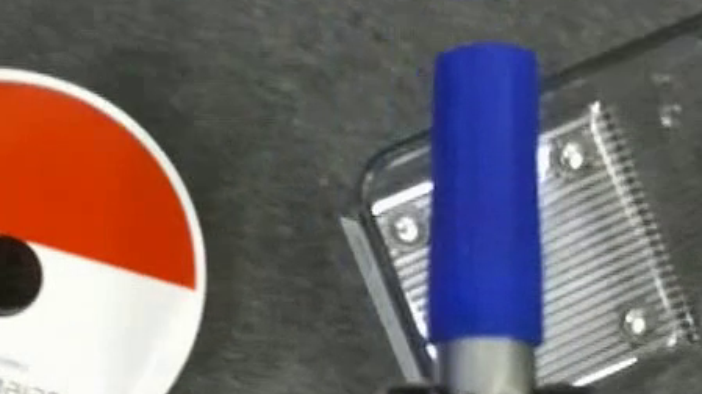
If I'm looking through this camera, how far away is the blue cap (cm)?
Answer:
about 16.7 cm
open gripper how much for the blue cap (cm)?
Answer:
about 1.5 cm
